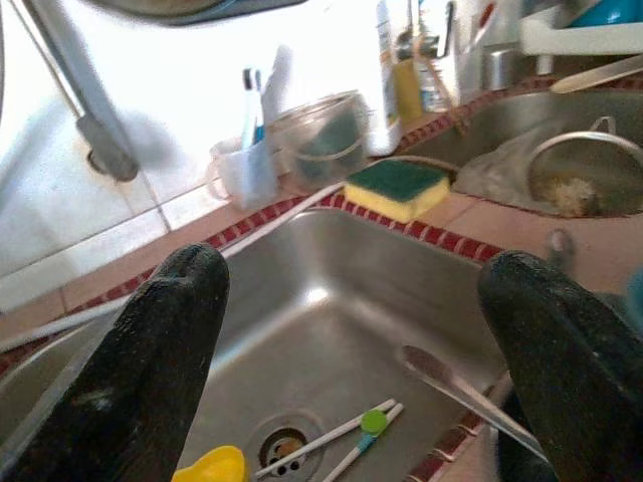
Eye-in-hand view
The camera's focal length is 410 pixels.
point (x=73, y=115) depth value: 40 centimeters
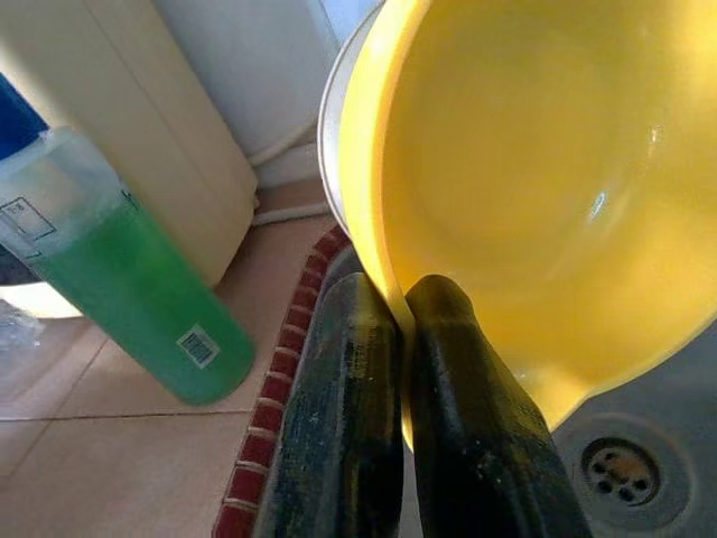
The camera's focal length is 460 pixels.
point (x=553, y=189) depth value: 14 centimeters
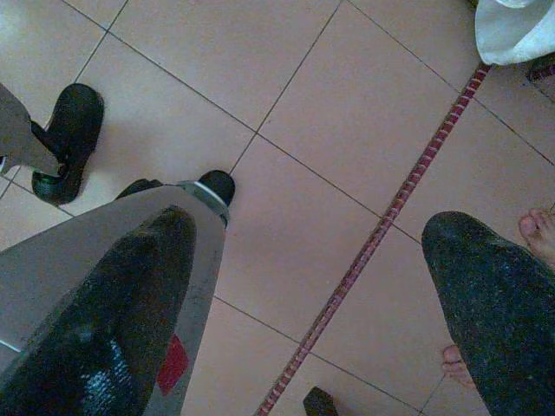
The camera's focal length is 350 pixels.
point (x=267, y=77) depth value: 62 centimeters
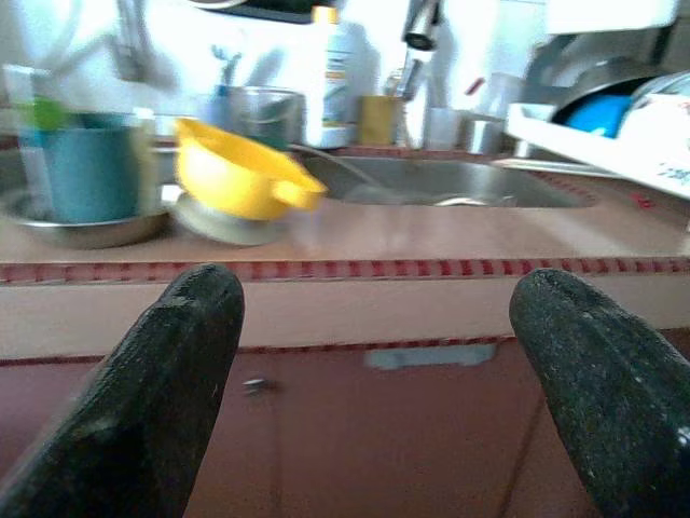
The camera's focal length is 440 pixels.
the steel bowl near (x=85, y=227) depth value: 32 centimeters
